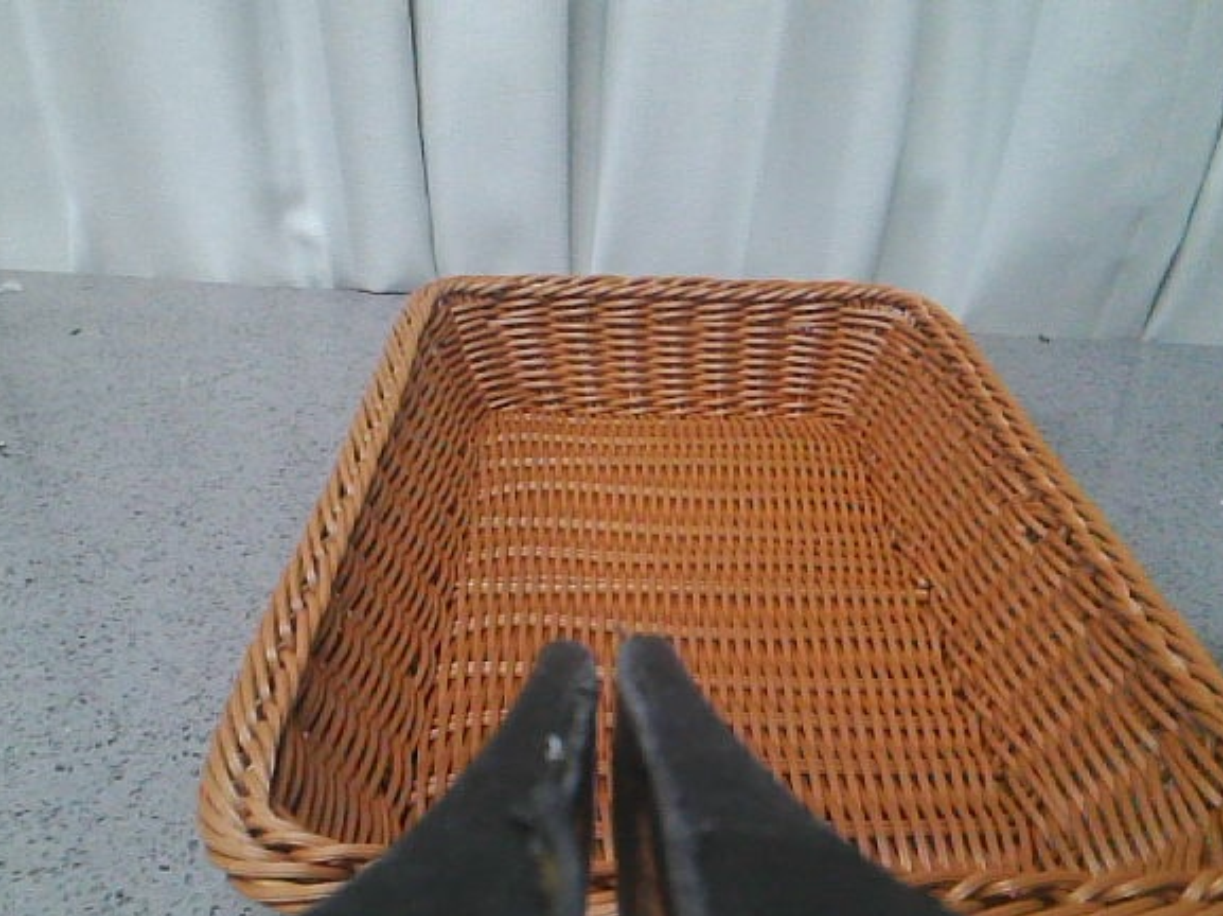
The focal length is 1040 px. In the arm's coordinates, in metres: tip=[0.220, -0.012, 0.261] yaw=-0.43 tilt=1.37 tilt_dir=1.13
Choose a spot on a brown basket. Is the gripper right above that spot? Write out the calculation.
Brown basket: pixel (787, 478)
Spot straight below the gripper: below the picture
Offset right in the picture: about 0.094 m
Offset up in the picture: about 0.291 m
Picture right, in the arm's axes = (cos(yaw), sin(yaw)) = (cos(-0.43), sin(-0.43)) = (0.909, -0.417)
Picture up, in the arm's axes = (-sin(yaw), cos(yaw)) = (0.417, 0.909)
Move = offset right * picture right + offset up * picture up = 0.094 * (0.909, -0.417) + 0.291 * (0.417, 0.909) = (0.207, 0.225) m
New position = tip + move = (0.220, -0.012) + (0.207, 0.225) = (0.427, 0.213) m
Distance to move = sqrt(0.207^2 + 0.225^2) = 0.306 m
Lined up (within 0.02 m)? 0.306 >= 0.02, so no
